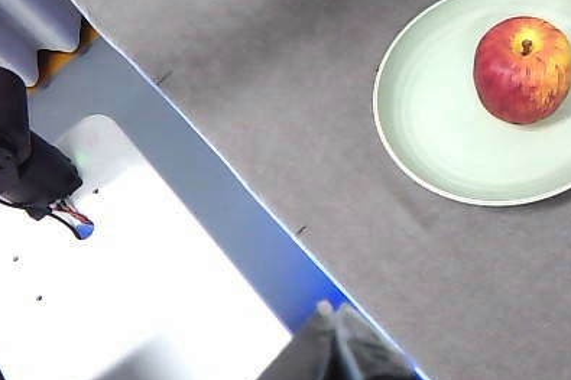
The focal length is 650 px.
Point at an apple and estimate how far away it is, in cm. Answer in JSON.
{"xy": [524, 58], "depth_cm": 45.5}
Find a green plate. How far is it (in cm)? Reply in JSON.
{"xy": [466, 155], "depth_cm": 51.2}
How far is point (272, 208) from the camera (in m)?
0.540
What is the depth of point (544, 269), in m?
0.465
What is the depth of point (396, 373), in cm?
10.2
